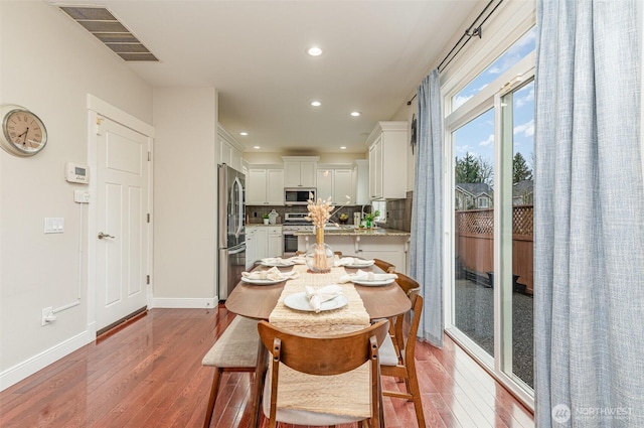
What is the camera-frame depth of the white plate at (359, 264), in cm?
218.7
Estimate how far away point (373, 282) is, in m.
1.680
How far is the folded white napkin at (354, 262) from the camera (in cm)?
225.4
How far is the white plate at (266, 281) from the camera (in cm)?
169.2
